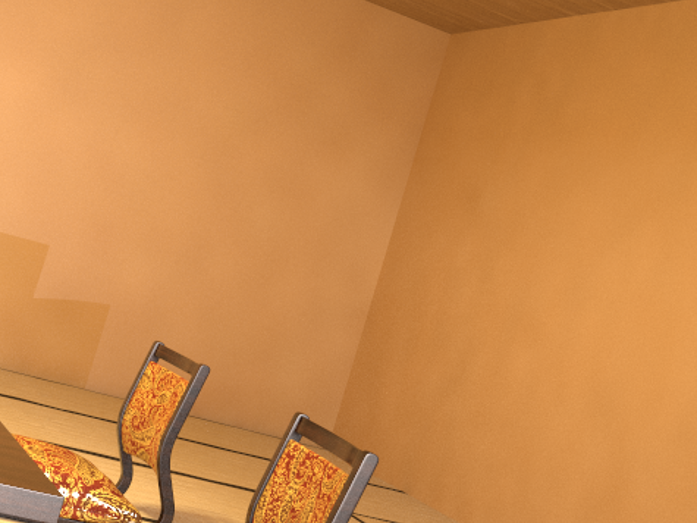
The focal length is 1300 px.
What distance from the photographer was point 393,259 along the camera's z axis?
747 centimetres

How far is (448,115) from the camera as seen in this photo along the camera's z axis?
24.2 ft

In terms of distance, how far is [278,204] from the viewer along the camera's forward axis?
23.9 feet

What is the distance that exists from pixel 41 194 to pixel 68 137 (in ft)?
1.08

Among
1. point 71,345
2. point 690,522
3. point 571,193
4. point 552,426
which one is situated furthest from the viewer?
point 71,345

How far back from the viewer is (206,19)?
7.00 m

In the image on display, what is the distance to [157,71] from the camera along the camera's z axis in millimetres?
6915

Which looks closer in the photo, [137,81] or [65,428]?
[65,428]

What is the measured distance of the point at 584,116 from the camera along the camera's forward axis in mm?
6205

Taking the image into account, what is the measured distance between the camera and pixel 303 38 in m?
7.25

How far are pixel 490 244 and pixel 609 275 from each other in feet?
3.30

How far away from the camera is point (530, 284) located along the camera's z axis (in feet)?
20.4

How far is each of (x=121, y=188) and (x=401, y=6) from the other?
1.86 m

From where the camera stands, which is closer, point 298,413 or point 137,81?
point 298,413

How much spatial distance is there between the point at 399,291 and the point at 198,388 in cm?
371

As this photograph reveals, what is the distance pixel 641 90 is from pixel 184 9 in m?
2.48

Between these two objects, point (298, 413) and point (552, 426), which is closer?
point (298, 413)

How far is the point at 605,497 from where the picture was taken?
17.4 ft

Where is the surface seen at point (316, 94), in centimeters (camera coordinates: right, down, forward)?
(-18, -93, 731)

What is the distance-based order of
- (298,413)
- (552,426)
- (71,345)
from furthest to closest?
1. (71,345)
2. (552,426)
3. (298,413)

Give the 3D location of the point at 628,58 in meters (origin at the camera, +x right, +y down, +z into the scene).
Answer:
(1.25, -0.91, 6.03)

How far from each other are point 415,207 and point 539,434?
198cm

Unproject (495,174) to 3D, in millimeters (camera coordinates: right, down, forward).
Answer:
(743, -444, 6765)
